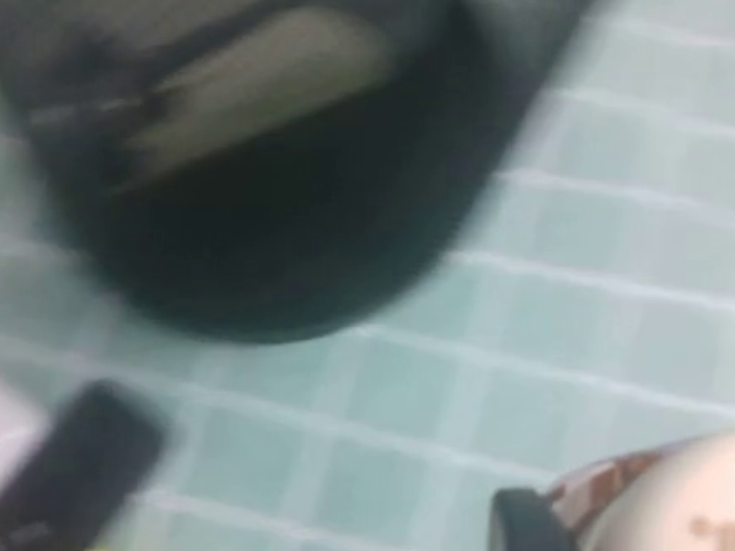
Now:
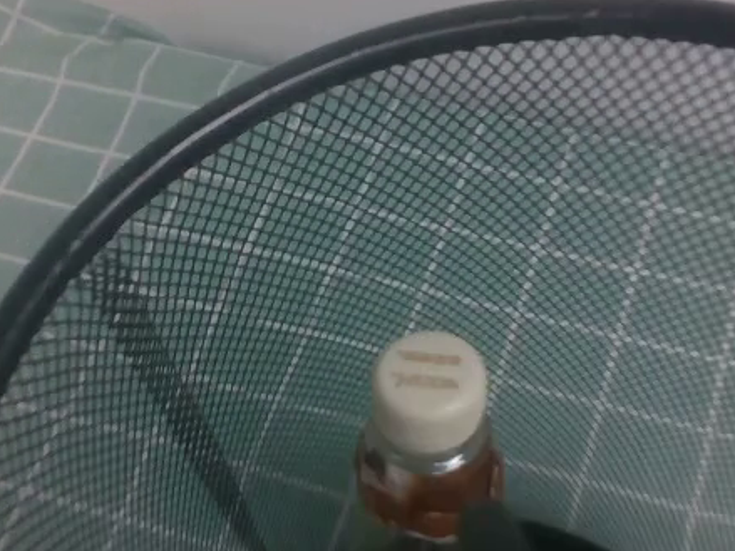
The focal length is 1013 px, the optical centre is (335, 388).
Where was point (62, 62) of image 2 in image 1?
out of view
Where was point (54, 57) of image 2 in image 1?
out of view
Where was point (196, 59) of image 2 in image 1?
out of view
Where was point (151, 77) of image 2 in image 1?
out of view
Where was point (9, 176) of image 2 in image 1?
out of view
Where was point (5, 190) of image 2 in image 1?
out of view
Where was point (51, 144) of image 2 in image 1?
out of view
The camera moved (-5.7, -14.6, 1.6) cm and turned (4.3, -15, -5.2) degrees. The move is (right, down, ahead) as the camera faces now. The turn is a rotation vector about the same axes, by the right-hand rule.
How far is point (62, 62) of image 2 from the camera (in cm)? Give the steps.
Match in image 1: out of view, so can't triangulate
Estimated depth: about 68.3 cm
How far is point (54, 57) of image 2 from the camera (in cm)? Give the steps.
Match in image 1: out of view, so can't triangulate
Estimated depth: about 68.5 cm
